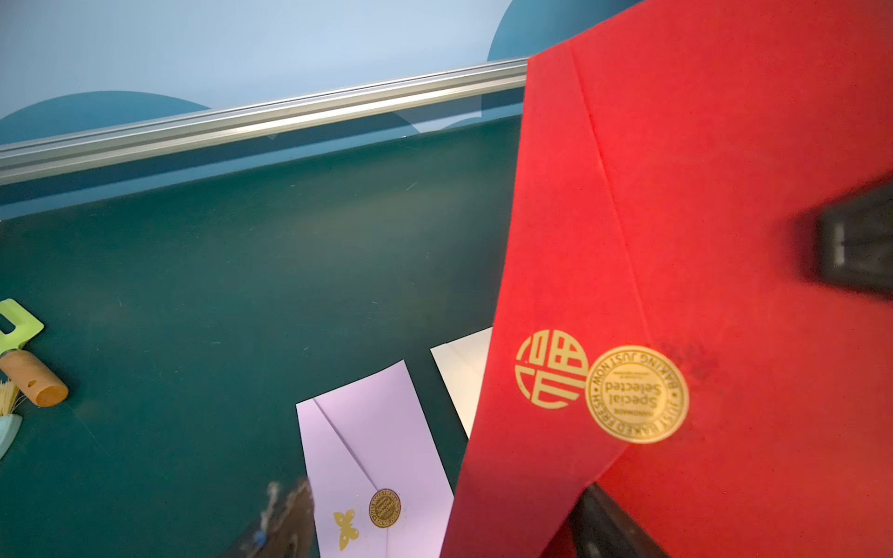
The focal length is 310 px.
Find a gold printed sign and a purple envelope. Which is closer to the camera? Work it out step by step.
Gold printed sign: at (551, 368), depth ≈ 10.3 cm
Purple envelope: at (372, 445), depth ≈ 27.5 cm
Comparison: 10.3 < 27.5
Answer: gold printed sign
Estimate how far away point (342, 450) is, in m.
0.273
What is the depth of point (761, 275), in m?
0.078
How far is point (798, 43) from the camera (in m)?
0.078
